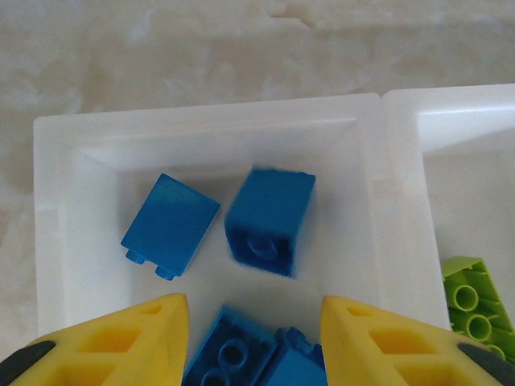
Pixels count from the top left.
If I exchange the positions of the blue brick @ (233, 355) and the lime green lego @ (478, 315), which way does the lime green lego @ (478, 315) travel in this photo, right or left?

left

Would moving the gripper left in the camera's view bring it closer to the lime green lego @ (478, 315)?

no

Which way does the blue lego @ (170, 224) travel if it's shoved outward, away from the photo's middle, left or right?

left

If the image is read out row by row starting from the top, is the blue brick @ (233, 355) reached after the blue lego @ (170, 224)?

yes

